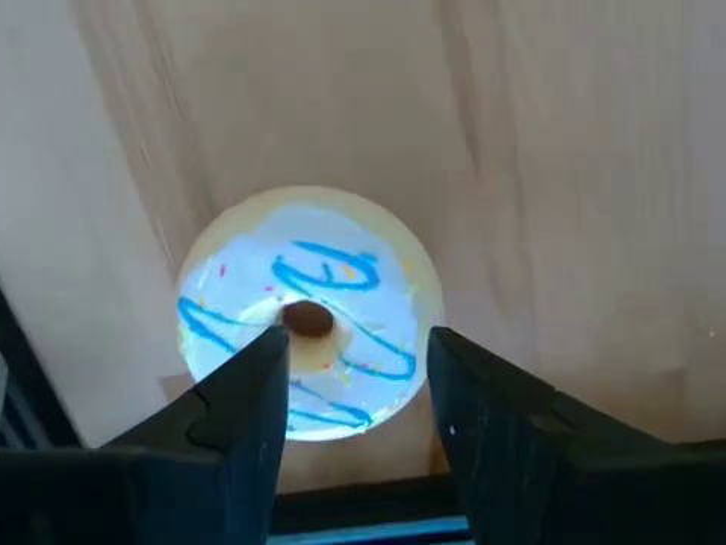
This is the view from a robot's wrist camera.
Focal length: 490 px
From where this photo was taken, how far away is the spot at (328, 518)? Around 7.6 in
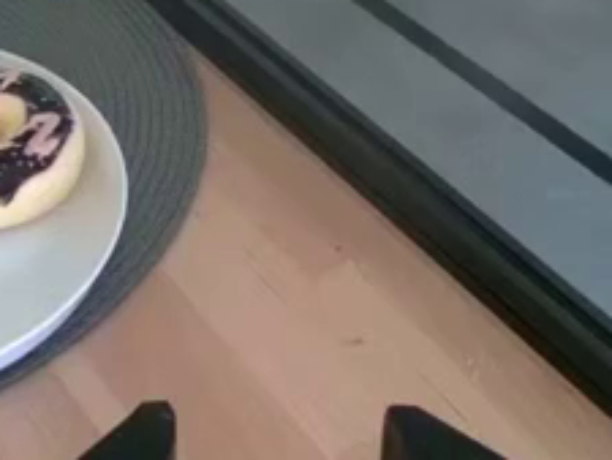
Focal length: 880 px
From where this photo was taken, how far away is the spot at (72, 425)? Around 11.5 in
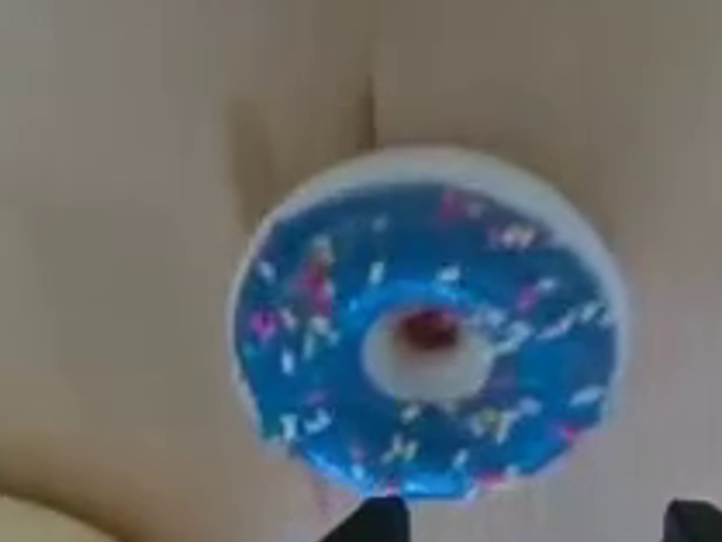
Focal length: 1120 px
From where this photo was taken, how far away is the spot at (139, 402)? Around 6.7 in
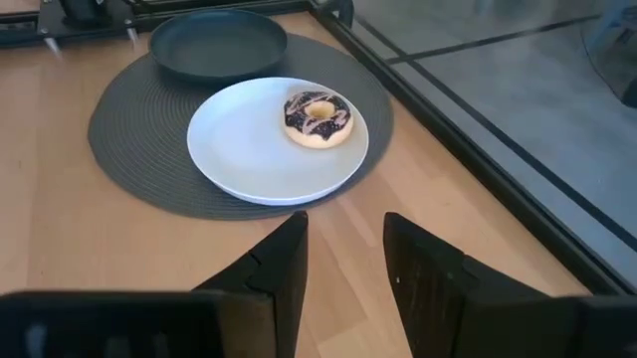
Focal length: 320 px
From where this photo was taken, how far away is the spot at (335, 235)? Around 11.9 in
